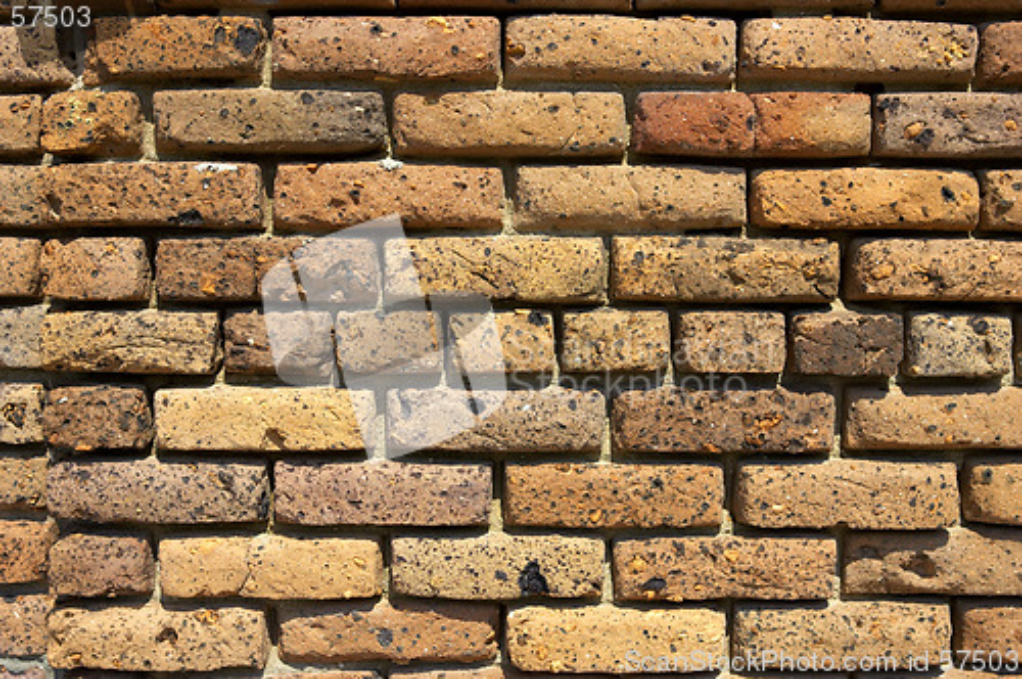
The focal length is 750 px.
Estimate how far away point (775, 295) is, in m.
0.68
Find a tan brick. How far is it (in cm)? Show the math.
Pixel: (512, 123)
Edge pixels: (395, 123), (626, 125)
Size in pixels = sqrt((626 - 395)**2 + (125 - 123)**2) = 231 px
Physical size ~ 20.7 cm
Depth = focal length * physical size / size in pixels = 750 * 20.7 / 231 = 67.2 cm
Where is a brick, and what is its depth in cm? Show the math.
Pixel: (724, 268)
Edge pixels: (614, 268), (839, 270)
Size in pixels = sqrt((839 - 614)**2 + (270 - 268)**2) = 225 px
Physical size ~ 20.3 cm
Depth = focal length * physical size / size in pixels = 750 * 20.3 / 225 = 67.7 cm
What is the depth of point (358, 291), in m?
0.67
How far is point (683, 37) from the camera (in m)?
0.67
